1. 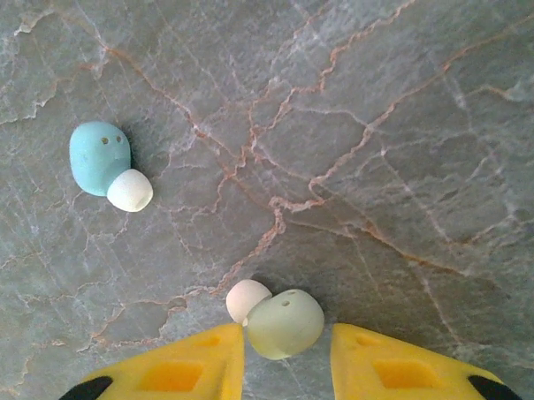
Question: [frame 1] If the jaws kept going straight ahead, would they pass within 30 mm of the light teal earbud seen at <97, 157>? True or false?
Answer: False.

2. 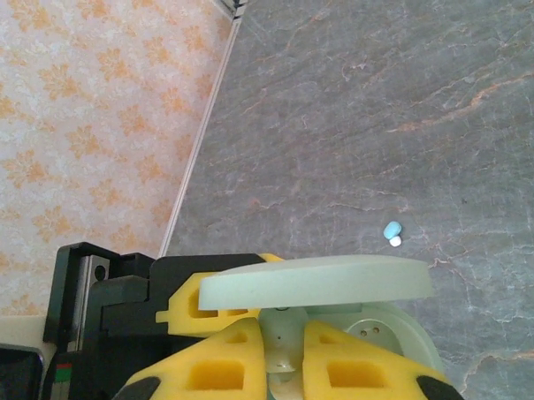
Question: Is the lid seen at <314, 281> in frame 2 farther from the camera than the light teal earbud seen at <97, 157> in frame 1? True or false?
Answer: False.

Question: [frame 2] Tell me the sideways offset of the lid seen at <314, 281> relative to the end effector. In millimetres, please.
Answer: Right 5 mm.

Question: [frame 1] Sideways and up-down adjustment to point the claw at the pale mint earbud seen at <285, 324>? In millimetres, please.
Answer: Left 1 mm, up 10 mm.

